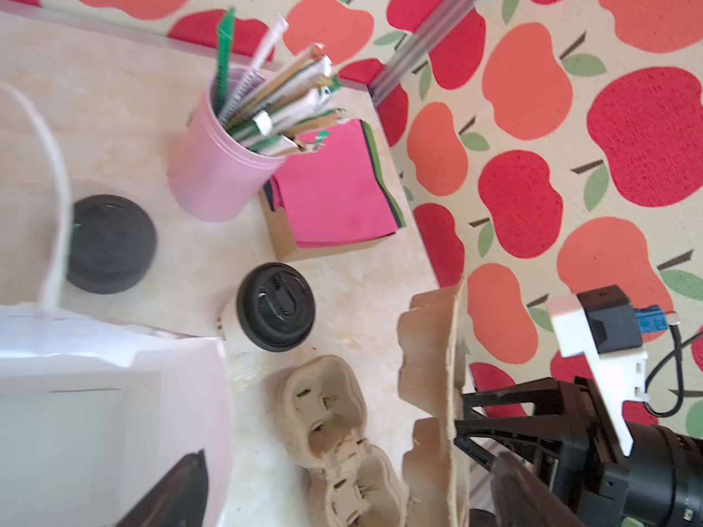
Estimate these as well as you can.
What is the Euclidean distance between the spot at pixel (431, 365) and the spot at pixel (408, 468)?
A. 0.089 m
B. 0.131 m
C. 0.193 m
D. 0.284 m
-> A.
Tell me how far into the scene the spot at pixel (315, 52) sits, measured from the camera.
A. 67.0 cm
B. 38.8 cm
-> B.
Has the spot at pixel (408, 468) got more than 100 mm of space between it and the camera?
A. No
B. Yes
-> B.
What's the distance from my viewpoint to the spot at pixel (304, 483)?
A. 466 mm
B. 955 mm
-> A.
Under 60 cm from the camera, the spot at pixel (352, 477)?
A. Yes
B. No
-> A.
